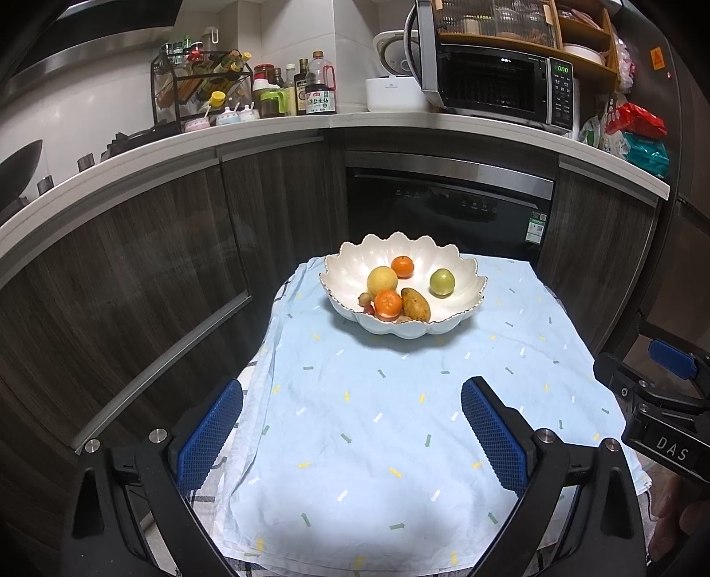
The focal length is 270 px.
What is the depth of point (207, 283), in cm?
52.0
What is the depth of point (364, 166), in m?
0.717
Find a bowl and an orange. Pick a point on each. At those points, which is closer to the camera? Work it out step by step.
Bowl: at (462, 271), depth: about 48.5 cm
Orange: at (387, 304), depth: about 42.2 cm
Comparison: 42.2 < 48.5
Answer: orange
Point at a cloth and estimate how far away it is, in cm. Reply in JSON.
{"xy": [400, 422], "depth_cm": 29.8}
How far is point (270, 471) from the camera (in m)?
0.247
